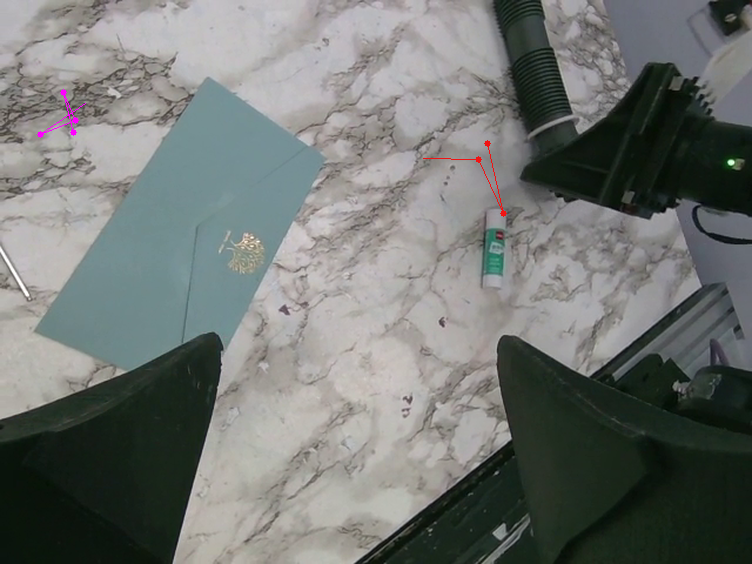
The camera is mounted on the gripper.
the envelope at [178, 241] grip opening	11.1 cm
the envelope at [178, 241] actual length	21.9 cm
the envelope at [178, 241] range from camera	33.1 cm
